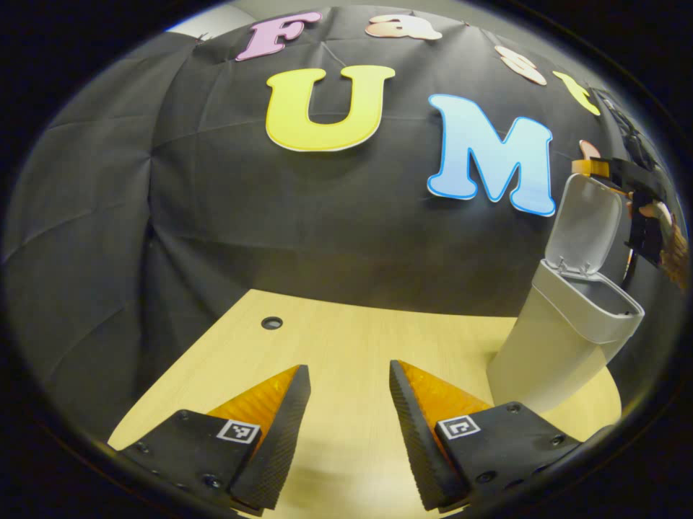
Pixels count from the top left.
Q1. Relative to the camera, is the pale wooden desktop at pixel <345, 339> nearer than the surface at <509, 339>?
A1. no

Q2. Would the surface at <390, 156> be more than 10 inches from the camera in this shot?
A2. yes

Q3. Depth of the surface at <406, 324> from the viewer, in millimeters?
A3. It's 550 millimeters away.

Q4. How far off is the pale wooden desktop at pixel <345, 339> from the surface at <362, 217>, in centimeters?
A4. 31.6 centimeters

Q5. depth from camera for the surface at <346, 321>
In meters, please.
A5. Roughly 0.553 meters.

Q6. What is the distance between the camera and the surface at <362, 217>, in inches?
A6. It's 20.2 inches away.

